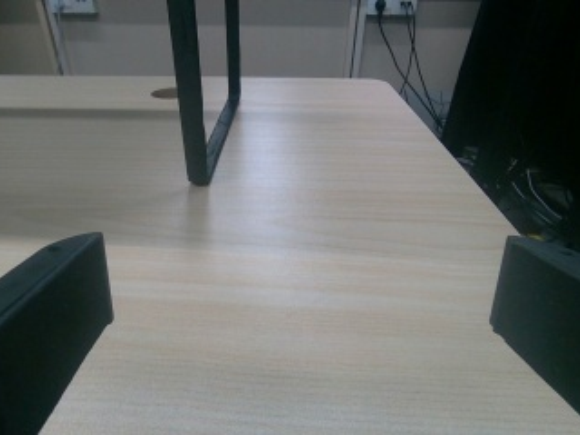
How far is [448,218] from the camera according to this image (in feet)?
0.814

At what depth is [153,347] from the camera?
0.502ft

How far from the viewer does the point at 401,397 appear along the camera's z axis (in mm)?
142

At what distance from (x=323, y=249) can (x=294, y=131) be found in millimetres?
180

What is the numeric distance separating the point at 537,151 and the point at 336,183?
1.270 metres

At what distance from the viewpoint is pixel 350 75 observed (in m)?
1.612

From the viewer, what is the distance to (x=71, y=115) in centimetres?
39.0

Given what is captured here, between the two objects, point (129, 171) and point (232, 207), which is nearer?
point (232, 207)

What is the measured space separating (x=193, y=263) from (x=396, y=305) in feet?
0.328

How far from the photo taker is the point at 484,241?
8.99 inches

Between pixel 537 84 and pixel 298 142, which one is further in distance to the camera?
pixel 537 84

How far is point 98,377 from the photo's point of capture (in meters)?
0.139

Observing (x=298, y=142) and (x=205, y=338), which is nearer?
(x=205, y=338)

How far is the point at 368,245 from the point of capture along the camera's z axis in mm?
219

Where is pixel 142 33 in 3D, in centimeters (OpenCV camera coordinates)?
(-59.2, -73.8, 153.8)

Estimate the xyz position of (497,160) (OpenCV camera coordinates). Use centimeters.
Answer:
(65.1, -18.0, 128.9)

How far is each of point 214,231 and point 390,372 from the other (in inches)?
4.76

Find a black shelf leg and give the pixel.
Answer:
(200,100)
